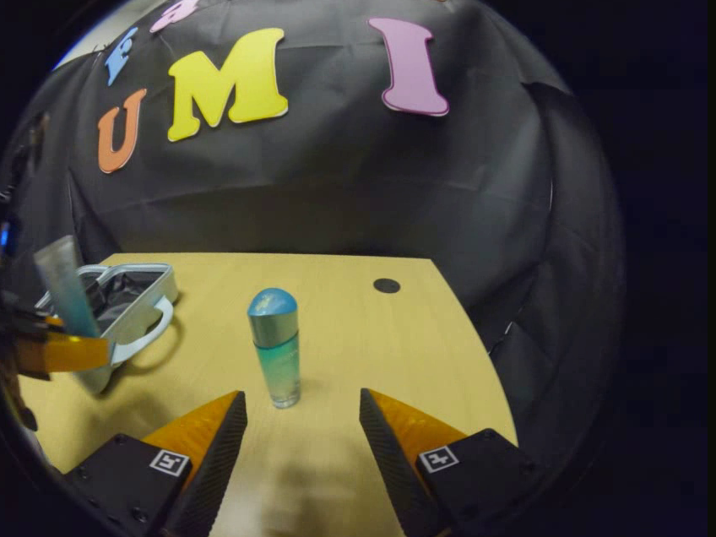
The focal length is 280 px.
In this image, the depth of pixel column 440, row 154 is roughly sixty centimetres.
The photo places pixel column 388, row 381 at a depth of thirty-four centimetres.
The photo places pixel column 192, row 355 at a depth of thirty-five centimetres.
From where the picture was taken, pixel column 192, row 311 is about forty-five centimetres away.
The depth of pixel column 388, row 445 is nine centimetres.
The distance separating pixel column 146, row 216 and pixel column 192, row 311 is roughly forty-eight centimetres.
Of the two, pixel column 146, row 216 and pixel column 90, row 272, the farther is pixel column 146, row 216.
A string stretched from pixel column 90, row 272 to pixel column 388, row 445 would measure seventy-nine centimetres.
